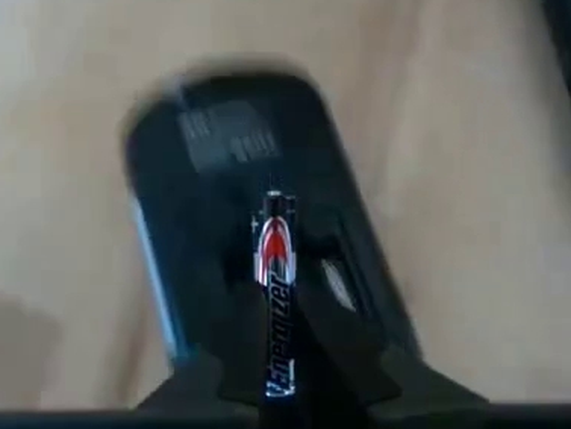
**Can you see whether the surface at [296, 18] or the surface at [256, 344] is farther from the camera?
(A) the surface at [256, 344] (B) the surface at [296, 18]**
B

**what is the distance from camera to the surface at [118, 194] minus the distance to the surface at [229, 176]
(A) 0.3 inches (B) 0.2 inches (C) 0.5 inches (D) 0.9 inches**
D

**What depth does the camera see the surface at [74, 43] at?
(A) 10.2 inches (B) 3.9 inches (C) 6.3 inches**
C

**How far from the camera would you say the surface at [396, 202] is?
(A) 11.6 inches (B) 6.3 inches**
B

**In this image, is the surface at [290, 94] over 9.7 inches away from the camera?
(A) Yes (B) No**
B

